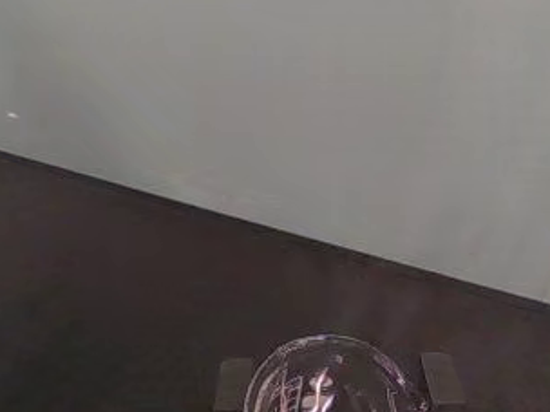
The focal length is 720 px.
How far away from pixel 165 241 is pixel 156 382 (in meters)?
0.07

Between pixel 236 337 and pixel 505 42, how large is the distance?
447mm

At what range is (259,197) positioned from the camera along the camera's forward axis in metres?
0.84

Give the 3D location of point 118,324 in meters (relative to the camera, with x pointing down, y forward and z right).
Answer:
(0.045, 0.284, -0.060)

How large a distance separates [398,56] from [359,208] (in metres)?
0.21

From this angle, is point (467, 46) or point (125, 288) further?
point (467, 46)

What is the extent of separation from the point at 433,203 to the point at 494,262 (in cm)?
10.9

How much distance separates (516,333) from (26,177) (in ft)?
0.76

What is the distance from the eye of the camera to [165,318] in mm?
288

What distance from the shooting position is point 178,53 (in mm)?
725

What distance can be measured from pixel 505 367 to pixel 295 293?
89 mm

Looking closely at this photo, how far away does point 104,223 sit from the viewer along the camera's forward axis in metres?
0.32

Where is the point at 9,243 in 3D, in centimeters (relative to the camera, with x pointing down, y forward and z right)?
(1.5, 30.8, -11.2)

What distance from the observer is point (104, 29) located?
73.1cm

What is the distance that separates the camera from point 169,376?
10.60 inches

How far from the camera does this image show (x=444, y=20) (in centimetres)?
62.2

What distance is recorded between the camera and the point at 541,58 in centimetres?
62.0

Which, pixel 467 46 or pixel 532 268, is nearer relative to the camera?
pixel 467 46

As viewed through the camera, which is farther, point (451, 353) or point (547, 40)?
point (547, 40)

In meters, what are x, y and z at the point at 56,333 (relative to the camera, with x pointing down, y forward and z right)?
(0.048, 0.278, -0.082)

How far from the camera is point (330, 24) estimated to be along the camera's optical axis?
655mm

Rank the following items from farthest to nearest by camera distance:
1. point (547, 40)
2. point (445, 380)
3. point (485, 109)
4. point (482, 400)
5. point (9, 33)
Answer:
point (9, 33)
point (485, 109)
point (547, 40)
point (482, 400)
point (445, 380)

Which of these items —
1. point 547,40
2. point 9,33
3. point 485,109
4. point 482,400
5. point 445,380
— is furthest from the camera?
point 9,33
